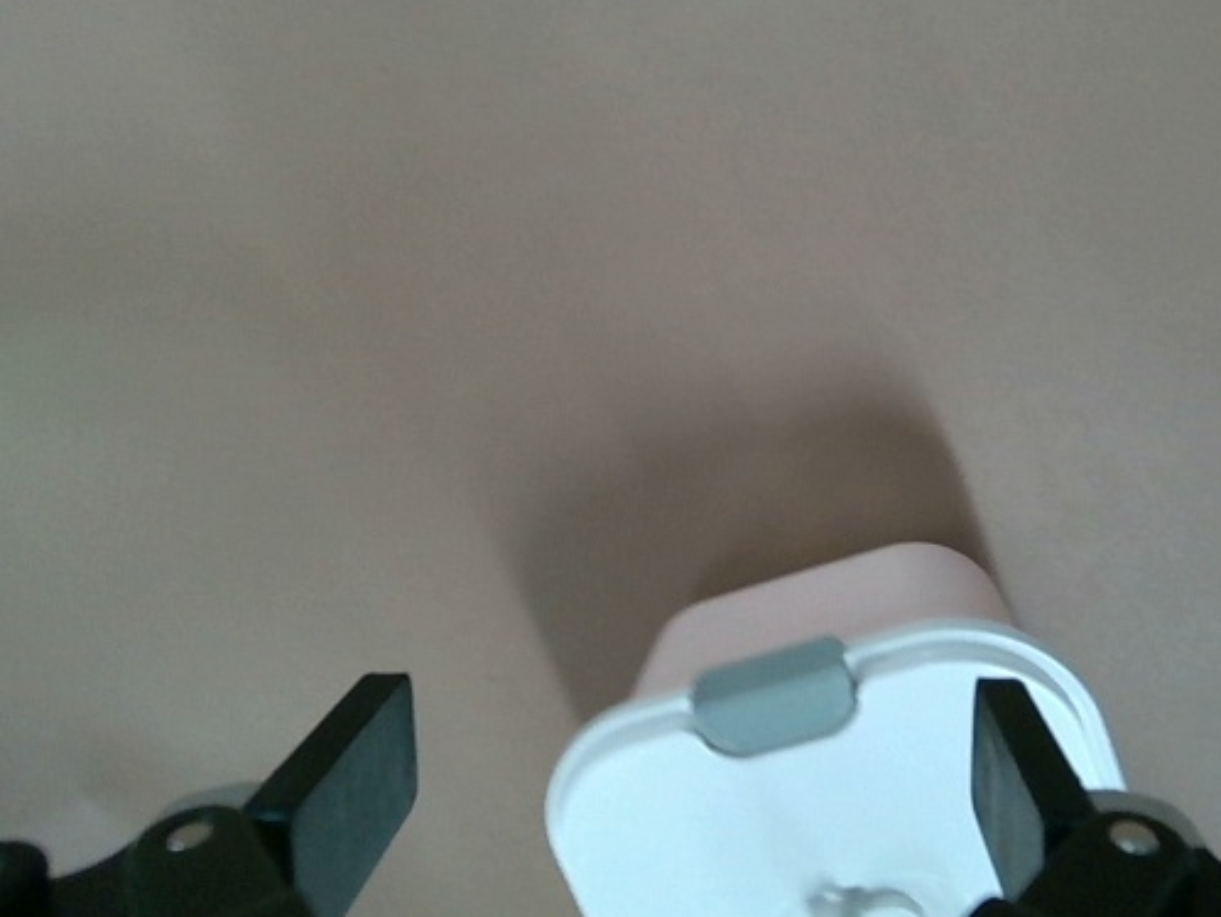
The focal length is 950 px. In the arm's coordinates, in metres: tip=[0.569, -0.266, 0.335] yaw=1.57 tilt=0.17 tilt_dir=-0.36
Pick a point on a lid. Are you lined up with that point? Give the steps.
Lid: pixel (780, 805)
Where the gripper would land: (770, 328)
Gap right in the image: about 0.007 m
Gap up in the image: about -0.169 m
Image right, in the arm's axes = (cos(yaw), sin(yaw)) = (cos(1.57), sin(1.57)) = (0.001, 1.000)
Image up, in the arm's axes = (-sin(yaw), cos(yaw)) = (-1.000, 0.001)
Move = gap right * image right + gap up * image up = 0.007 * (0.001, 1.000) + (-0.169) * (-1.000, 0.001) = (0.169, 0.007) m
New position = tip + move = (0.569, -0.266) + (0.169, 0.007) = (0.738, -0.259) m
Distance to move = sqrt(0.169^2 + 0.007^2) = 0.169 m
Lined up (within 0.02 m)? 0.169 >= 0.02, so no
